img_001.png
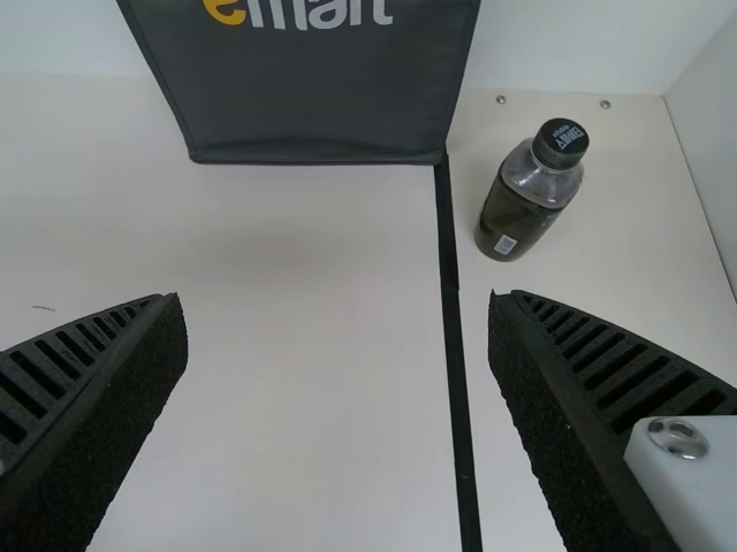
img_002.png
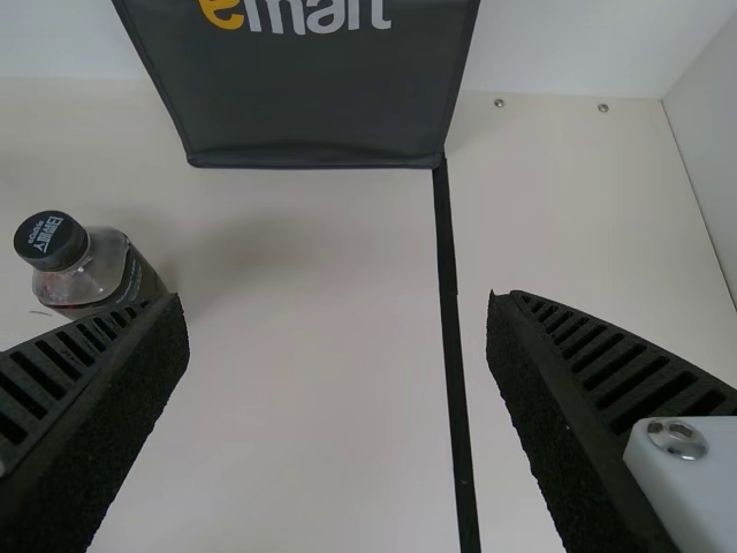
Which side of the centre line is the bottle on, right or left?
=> left
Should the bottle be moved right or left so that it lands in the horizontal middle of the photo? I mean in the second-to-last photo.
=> left
